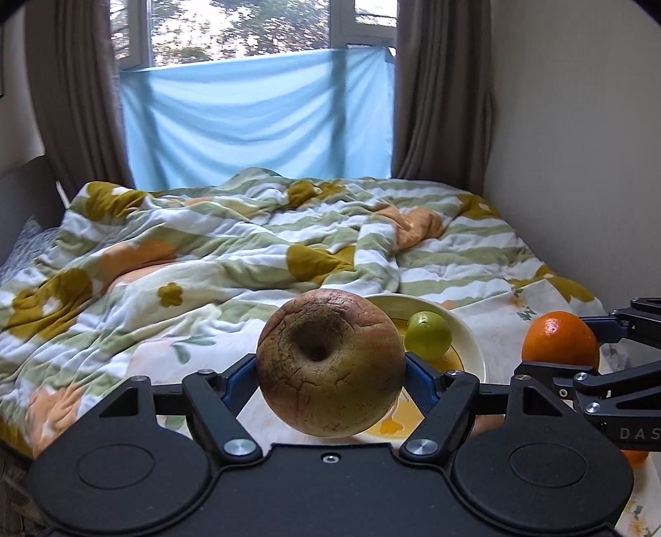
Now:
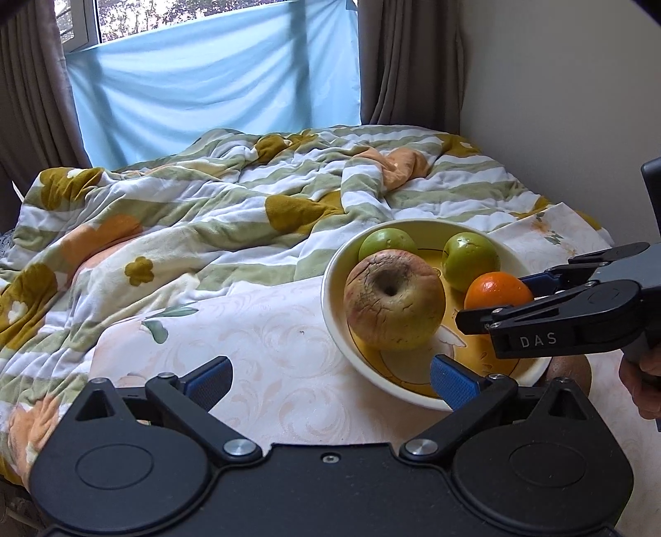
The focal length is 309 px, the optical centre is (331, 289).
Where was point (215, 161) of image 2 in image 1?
[249, 201]
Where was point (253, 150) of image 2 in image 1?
[285, 194]
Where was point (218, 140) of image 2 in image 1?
[254, 180]
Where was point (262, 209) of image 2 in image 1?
[283, 256]
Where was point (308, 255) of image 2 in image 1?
hidden
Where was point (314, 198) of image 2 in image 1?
[332, 251]
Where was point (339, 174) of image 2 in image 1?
[358, 229]
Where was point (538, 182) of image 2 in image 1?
[549, 248]
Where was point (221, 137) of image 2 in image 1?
[257, 177]
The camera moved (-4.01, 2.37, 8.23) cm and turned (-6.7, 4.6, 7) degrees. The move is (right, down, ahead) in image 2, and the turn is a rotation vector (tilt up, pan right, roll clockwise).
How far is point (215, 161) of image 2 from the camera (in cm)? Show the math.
Same point in image 1: (249, 201)
Lens distortion: too large to triangulate
Depth ≈ 82.4 cm
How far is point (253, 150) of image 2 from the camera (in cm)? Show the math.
Same point in image 1: (285, 194)
Lens distortion: too large to triangulate
Depth ≈ 87.9 cm
